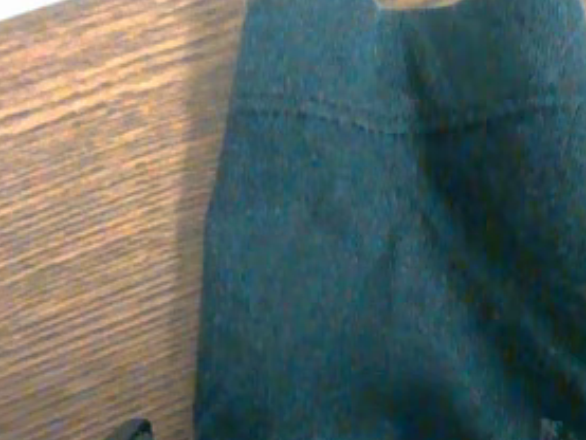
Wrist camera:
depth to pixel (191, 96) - 0.130m.
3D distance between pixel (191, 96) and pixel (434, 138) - 0.046m.
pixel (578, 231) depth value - 0.107m.
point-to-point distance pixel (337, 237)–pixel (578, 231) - 0.040m.
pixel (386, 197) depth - 0.120m.
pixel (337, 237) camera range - 0.117m.
